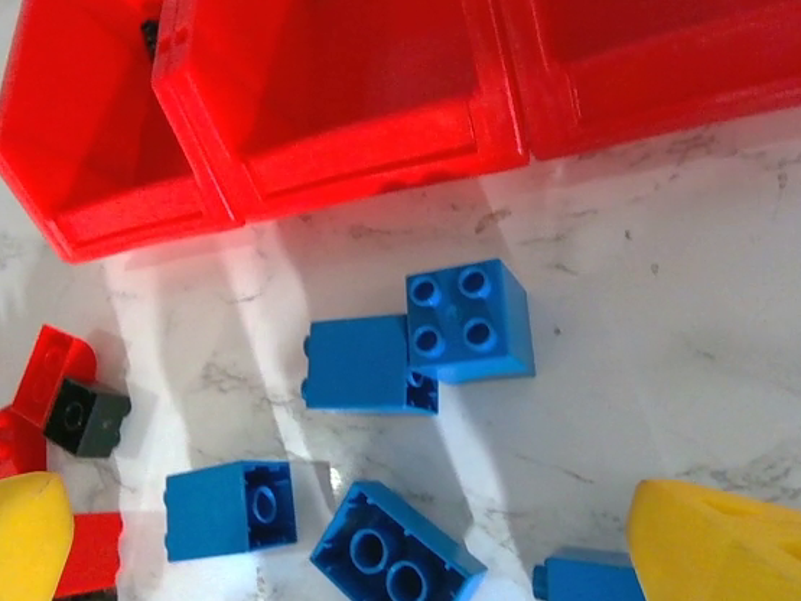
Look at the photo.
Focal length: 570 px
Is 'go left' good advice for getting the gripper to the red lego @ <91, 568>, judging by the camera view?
yes
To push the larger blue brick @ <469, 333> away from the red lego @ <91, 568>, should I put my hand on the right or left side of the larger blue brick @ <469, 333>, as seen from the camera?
left
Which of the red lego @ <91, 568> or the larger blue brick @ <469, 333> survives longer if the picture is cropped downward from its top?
the red lego
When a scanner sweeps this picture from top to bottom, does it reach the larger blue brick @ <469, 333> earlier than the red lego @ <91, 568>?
yes
